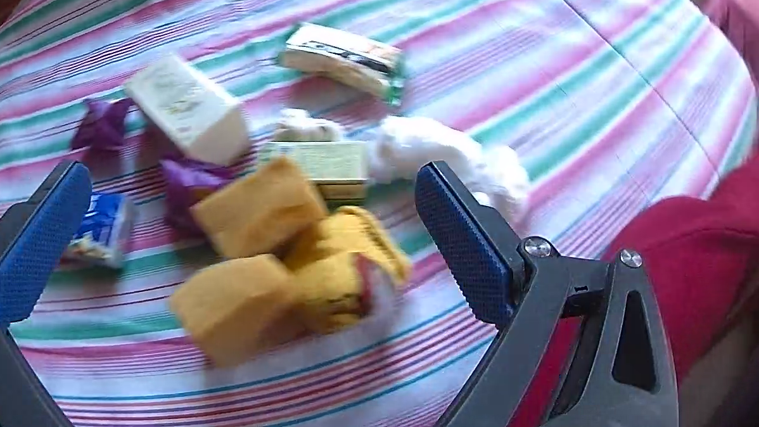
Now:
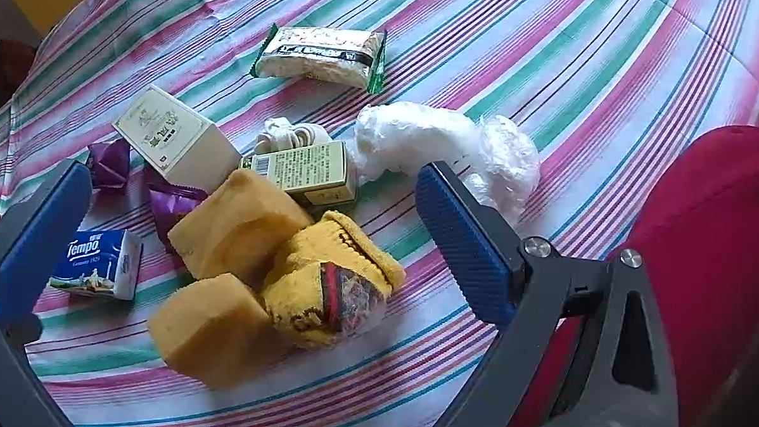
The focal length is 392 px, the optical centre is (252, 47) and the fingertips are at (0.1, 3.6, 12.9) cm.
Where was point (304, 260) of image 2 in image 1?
[334, 248]
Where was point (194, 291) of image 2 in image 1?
[231, 269]
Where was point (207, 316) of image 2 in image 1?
[247, 295]
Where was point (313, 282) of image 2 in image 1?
[350, 270]
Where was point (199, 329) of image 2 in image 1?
[236, 307]
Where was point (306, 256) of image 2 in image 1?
[336, 245]
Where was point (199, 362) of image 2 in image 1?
[220, 339]
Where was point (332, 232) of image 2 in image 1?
[356, 226]
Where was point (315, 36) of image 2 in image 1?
[340, 38]
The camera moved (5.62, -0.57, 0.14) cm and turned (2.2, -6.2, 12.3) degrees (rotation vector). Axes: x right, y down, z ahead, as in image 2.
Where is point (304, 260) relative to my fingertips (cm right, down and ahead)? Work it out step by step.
Match in image 1: (334, 248)
Lens distortion: too large to triangulate
Depth by eye: about 16.6 cm
Right of the camera: about 2.5 cm
Down from the camera: about 10.1 cm
From the fingertips = (right, down, depth) - fingertips = (2.5, 10.1, 16.6) - (0.1, 3.6, 12.9) = (2.4, 6.5, 3.7) cm
Is that point where the fingertips would close? no
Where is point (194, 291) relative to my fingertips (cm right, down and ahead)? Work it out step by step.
Match in image 1: (231, 269)
Lens distortion: too large to triangulate
Depth by eye: about 15.6 cm
Right of the camera: about -2.7 cm
Down from the camera: about 11.4 cm
From the fingertips = (right, down, depth) - fingertips = (-2.7, 11.4, 15.6) - (0.1, 3.6, 12.9) = (-2.8, 7.8, 2.7) cm
Is that point where the fingertips would close? no
